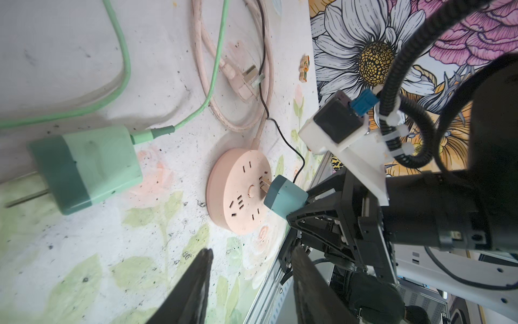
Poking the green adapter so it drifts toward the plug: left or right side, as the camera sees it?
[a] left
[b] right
[a] left
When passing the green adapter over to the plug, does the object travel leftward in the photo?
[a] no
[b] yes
[a] no
